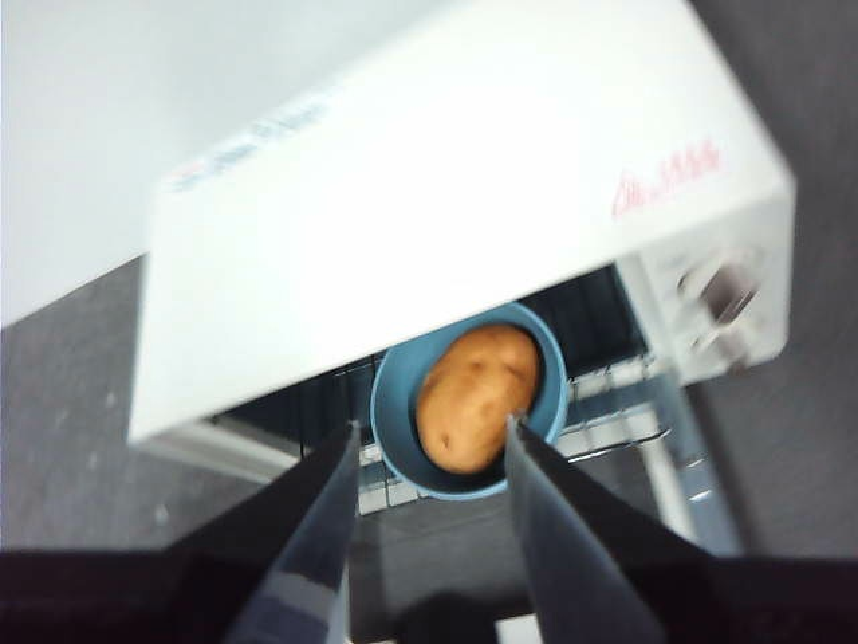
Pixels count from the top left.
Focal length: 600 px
How far does the hand have to reach forward to get level with the potato located at (479, 397)? Tell me briefly.
18.0 centimeters forward.
How far do the fingertips need to slide left or right to match up with the potato located at (479, 397)? Answer in a sentence.
It's 2.2 centimeters to the right.
